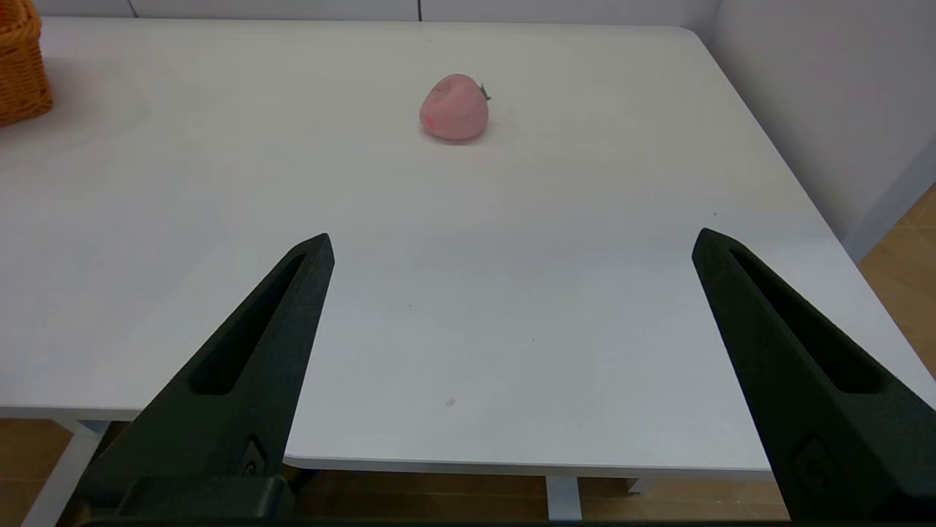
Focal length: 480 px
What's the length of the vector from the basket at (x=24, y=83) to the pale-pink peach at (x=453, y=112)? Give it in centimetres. 39.3
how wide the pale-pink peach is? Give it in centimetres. 5.7
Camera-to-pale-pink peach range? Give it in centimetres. 39.7
